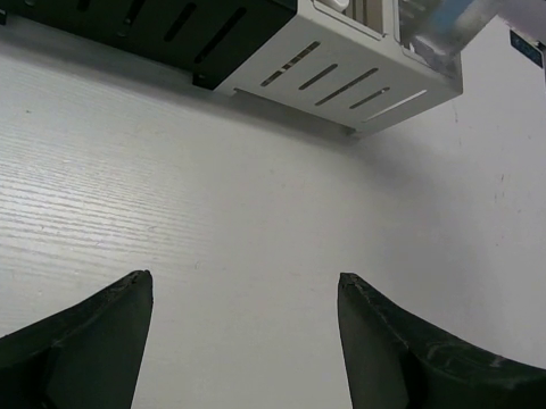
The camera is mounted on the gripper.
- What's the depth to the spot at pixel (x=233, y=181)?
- Around 40.9 cm.
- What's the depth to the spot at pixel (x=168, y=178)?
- Around 37.3 cm.
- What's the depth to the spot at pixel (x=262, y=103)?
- Around 44.5 cm.
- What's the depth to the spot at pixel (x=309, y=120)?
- Around 47.8 cm.
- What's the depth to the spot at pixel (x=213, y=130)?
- Around 40.8 cm.
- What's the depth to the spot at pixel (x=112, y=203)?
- Around 34.2 cm.
